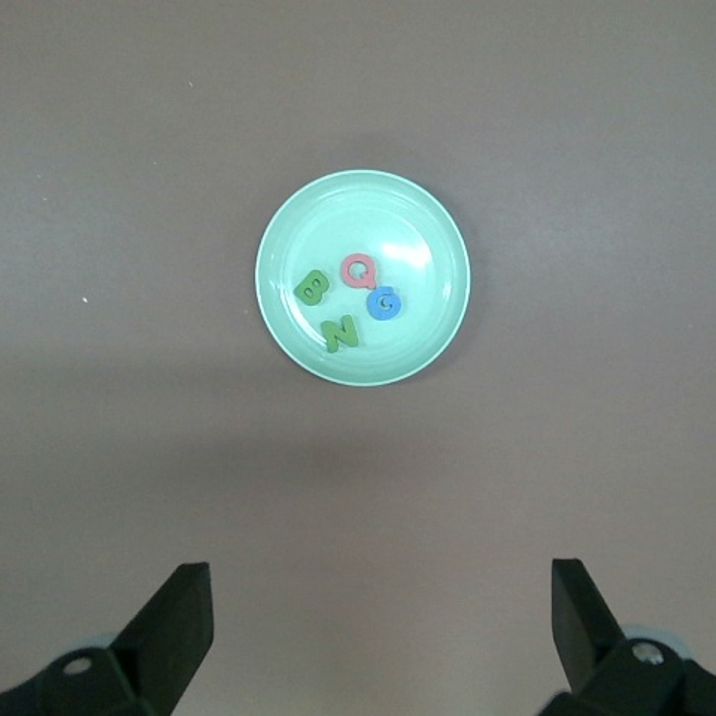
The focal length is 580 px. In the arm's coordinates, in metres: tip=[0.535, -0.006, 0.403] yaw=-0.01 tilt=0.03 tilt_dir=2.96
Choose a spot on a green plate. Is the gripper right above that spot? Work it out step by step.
Green plate: at (419, 239)
Where the gripper would land: (416, 375)
Error right in the picture ≈ 0.005 m
Error up in the picture ≈ 0.131 m
Picture right, in the arm's axes = (cos(yaw), sin(yaw)) = (cos(-0.01), sin(-0.01)) = (1.000, -0.010)
Picture up, in the arm's axes = (-sin(yaw), cos(yaw)) = (0.010, 1.000)
Move = error right * picture right + error up * picture up = 0.005 * (1.000, -0.010) + 0.131 * (0.010, 1.000) = (0.006, 0.131) m
New position = tip + move = (0.535, -0.006) + (0.006, 0.131) = (0.541, 0.125) m
Distance to move = sqrt(0.006^2 + 0.131^2) = 0.131 m
Lined up (within 0.02 m)? 0.131 >= 0.02, so no
